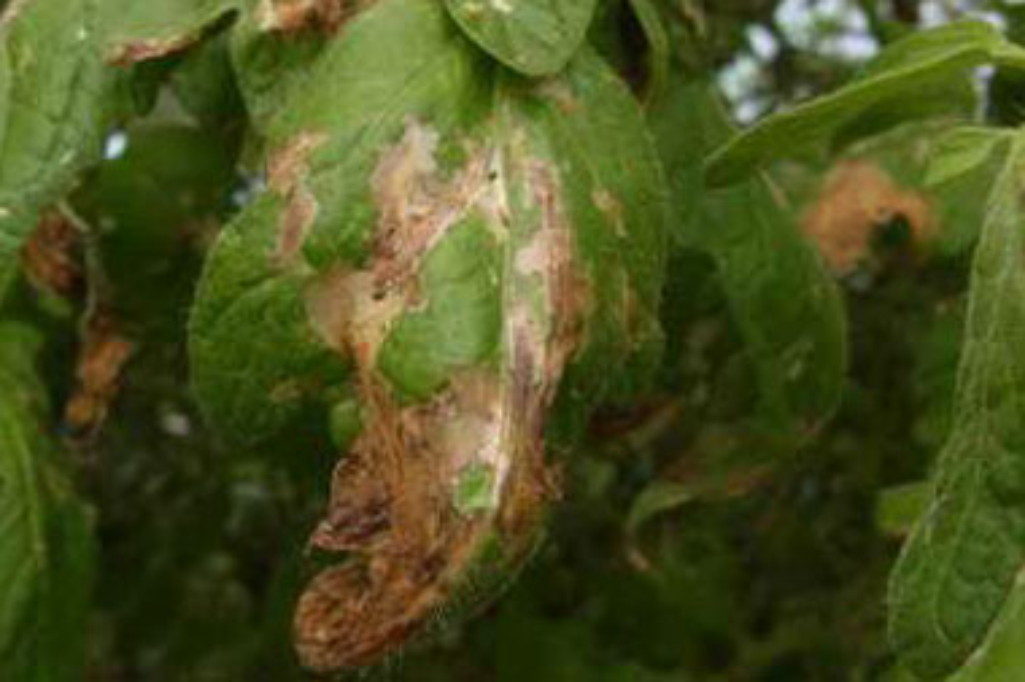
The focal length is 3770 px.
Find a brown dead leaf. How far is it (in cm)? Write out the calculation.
Location: (864, 214)
Opposite edges: (802, 225), (926, 200)
Apparent size = √((926 − 802)² + (225 − 200)²) = 126 px
Physical size ≈ 2.2 cm
Distance = focal length × physical size ÷ apparent size = 3770 × 2.2 ÷ 126 = 65.8 cm
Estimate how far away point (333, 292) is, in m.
0.453
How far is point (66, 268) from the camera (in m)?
0.578
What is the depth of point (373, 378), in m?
0.448
